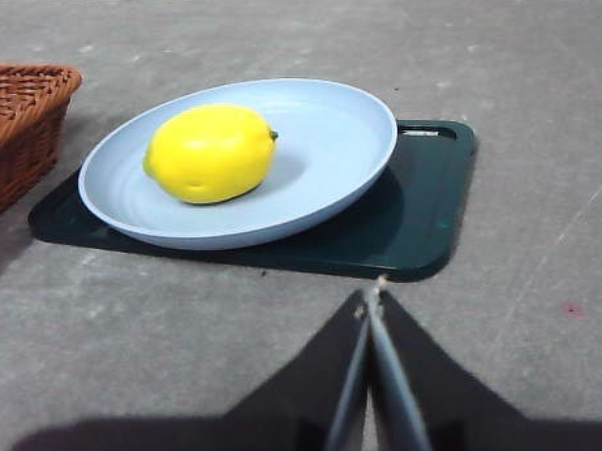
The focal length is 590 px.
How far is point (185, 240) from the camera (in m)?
0.307
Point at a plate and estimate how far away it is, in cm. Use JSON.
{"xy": [338, 130], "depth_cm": 41.6}
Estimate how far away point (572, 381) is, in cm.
25.0
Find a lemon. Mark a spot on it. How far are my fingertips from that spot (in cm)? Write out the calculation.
Where the fingertips would meet: at (374, 332), depth ~ 12.3 cm
Lemon: at (210, 154), depth ~ 33.6 cm
Forward = object depth - fingertip depth = 33.6 - 12.3 = 21.3 cm
Right of the fingertips ~ -9.2 cm
Down from the fingertips ~ -5.1 cm
Distance = sqrt(forward**2 + right**2 + down**2) = sqrt(21.3**2 + (-9.2)**2 + (-5.1)**2) = 23.8 cm
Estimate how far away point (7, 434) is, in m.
0.250
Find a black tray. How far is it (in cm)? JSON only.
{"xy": [399, 231], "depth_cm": 33.5}
